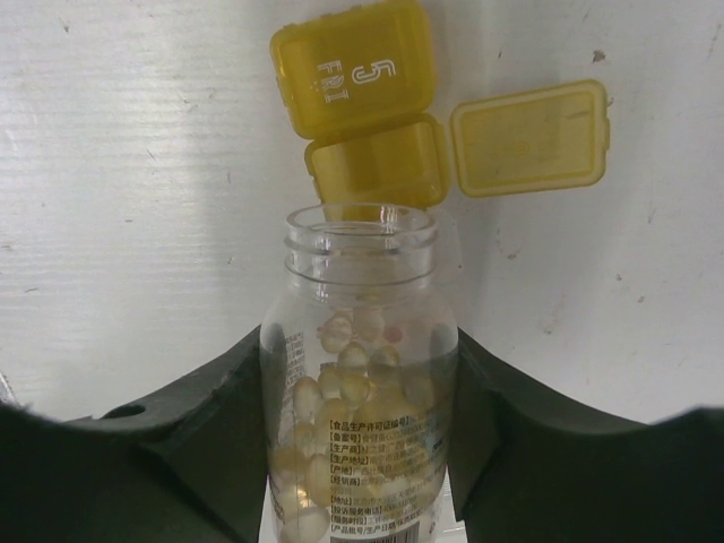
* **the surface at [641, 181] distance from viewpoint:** 6.2 in.
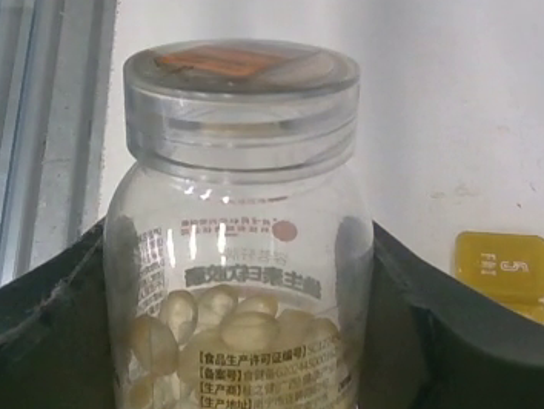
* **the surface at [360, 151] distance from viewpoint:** 12.9 in.
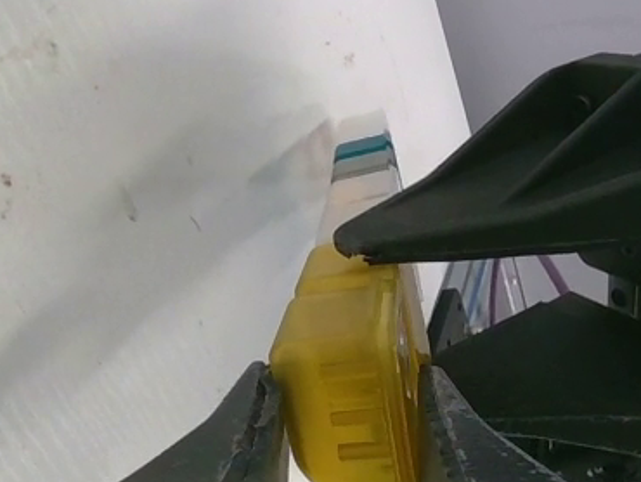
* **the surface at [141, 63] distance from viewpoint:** 8.7 in.
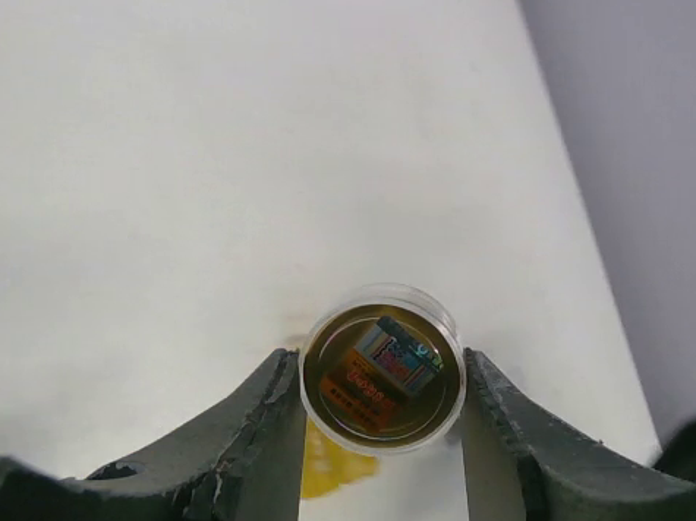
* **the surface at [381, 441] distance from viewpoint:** 5.4 in.
